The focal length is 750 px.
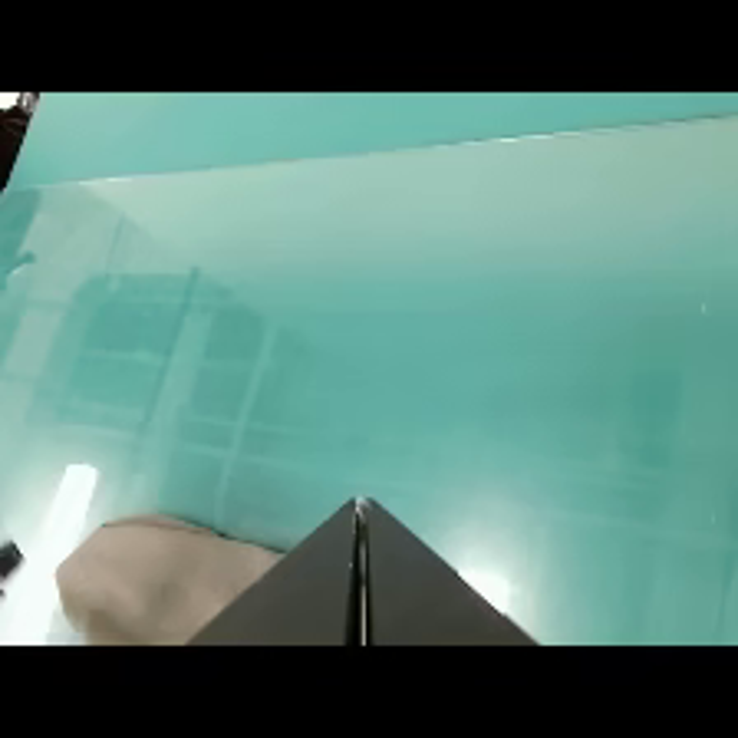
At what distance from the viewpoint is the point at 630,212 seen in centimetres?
54.0

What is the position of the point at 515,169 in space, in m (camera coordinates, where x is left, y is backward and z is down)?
(-0.155, -0.600, -0.191)

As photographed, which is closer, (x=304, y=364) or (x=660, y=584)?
(x=660, y=584)

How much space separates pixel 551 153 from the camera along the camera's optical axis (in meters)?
0.589

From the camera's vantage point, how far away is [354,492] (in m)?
0.569

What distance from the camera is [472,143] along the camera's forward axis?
0.630 meters

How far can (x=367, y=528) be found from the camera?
0.486 feet

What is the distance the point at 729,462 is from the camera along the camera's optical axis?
457 mm

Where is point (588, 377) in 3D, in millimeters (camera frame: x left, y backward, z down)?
(-182, -515, -22)

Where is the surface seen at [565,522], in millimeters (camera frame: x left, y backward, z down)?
(-159, -490, 73)

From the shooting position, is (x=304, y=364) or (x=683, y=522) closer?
(x=683, y=522)

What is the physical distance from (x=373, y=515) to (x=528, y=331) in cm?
42.2

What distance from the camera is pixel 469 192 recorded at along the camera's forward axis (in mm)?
612

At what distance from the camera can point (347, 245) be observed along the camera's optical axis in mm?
654

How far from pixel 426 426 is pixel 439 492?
2.04 inches

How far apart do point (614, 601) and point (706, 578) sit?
0.174ft

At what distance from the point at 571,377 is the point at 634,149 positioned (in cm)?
18.2

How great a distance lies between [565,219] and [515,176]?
62mm

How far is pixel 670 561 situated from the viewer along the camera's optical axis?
45.5cm

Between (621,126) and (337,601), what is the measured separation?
1.828 ft
